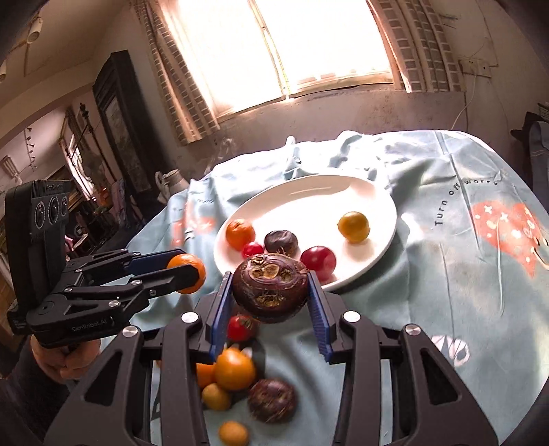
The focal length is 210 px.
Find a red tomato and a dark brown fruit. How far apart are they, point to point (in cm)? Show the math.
Red tomato: at (319, 259), depth ≈ 20.6 cm
Dark brown fruit: at (269, 284), depth ≈ 10.2 cm
Difference in the image plane ≈ 4.9 cm
Depth difference = 20.6 − 10.2 = 10.4 cm
Total distance = √(difference in the image plane² + depth difference²) = √(4.9² + 10.4²) = 11.5 cm
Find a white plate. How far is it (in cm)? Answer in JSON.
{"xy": [307, 206], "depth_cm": 35.0}
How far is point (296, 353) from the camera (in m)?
0.158
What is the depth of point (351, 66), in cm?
72.2
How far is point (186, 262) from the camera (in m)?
0.159
